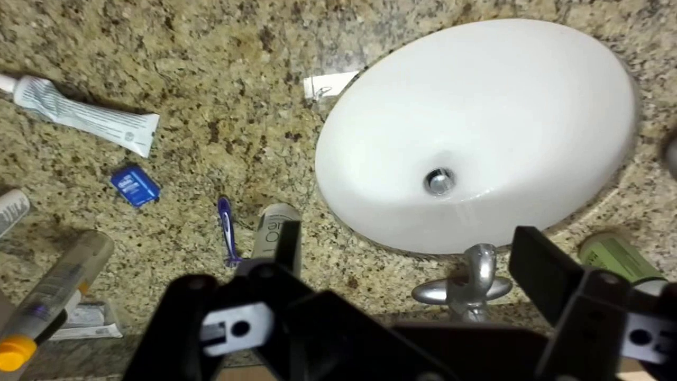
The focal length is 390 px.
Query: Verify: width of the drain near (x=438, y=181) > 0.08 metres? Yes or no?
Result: no
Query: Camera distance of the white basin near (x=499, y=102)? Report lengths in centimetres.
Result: About 48.7 centimetres.
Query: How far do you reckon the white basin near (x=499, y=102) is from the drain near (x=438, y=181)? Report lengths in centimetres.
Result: It's about 13.8 centimetres.
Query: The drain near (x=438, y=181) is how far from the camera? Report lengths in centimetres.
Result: The drain near (x=438, y=181) sits about 56.8 centimetres away.
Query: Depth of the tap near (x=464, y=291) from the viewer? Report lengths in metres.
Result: The camera is 0.569 metres from the tap near (x=464, y=291).
